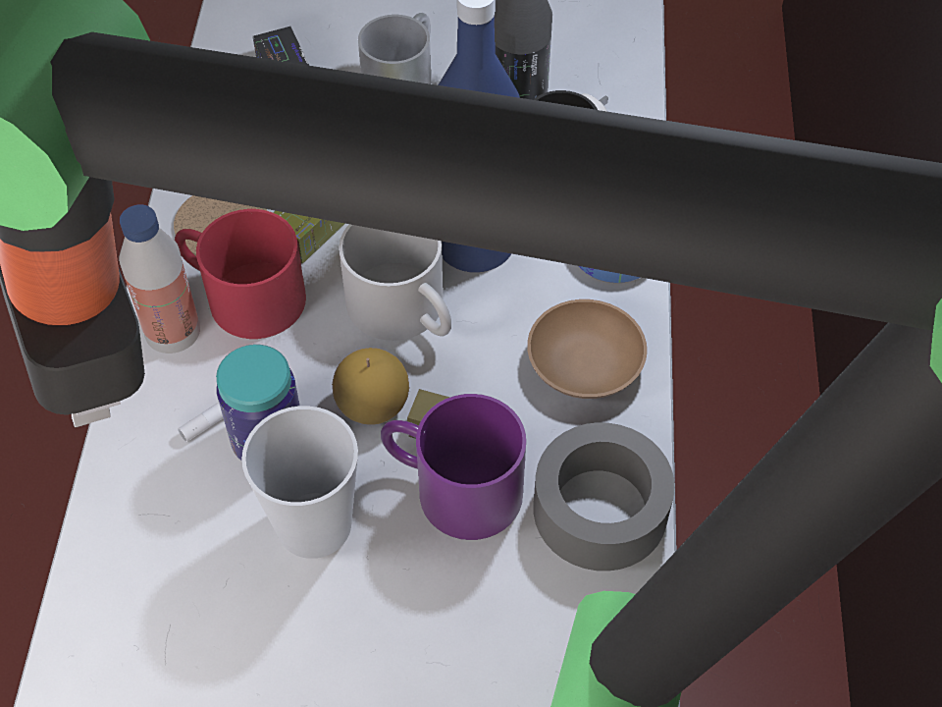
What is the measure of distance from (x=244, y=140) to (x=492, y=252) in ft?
2.506

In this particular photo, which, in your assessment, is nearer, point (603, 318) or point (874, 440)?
point (874, 440)

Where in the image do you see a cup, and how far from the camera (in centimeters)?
(303, 472), 112.3 centimeters

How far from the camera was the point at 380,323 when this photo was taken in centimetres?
122.3

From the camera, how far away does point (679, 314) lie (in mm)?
2079

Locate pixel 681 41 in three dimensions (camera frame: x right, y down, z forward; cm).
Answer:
(37.7, -55.8, 243.0)

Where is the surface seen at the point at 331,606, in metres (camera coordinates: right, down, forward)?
(-0.113, 0.203, 1.091)

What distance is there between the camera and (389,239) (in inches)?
49.59

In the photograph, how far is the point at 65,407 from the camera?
0.679 meters

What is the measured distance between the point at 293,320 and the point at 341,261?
3.57 inches

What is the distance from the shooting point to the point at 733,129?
2305 millimetres

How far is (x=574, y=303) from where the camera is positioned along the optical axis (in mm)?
1234

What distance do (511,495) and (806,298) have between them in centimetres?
63.3

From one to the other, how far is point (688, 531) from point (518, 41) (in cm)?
83.5

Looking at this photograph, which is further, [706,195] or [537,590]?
[537,590]

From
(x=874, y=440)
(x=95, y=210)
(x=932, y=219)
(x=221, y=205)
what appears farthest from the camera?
(x=221, y=205)

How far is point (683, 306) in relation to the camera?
82.20 inches

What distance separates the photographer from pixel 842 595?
1.795 meters

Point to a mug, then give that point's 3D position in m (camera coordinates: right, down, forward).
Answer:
(392, 300), at (-0.069, -0.046, 1.193)
